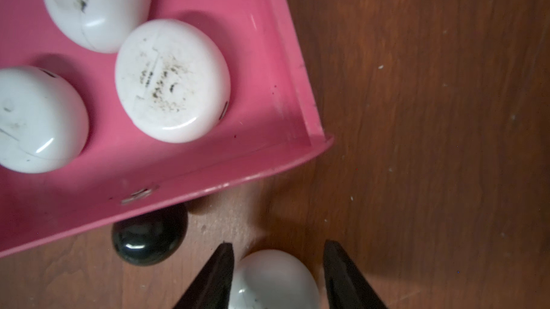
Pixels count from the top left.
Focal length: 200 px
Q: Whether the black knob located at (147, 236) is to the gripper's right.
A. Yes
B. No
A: B.
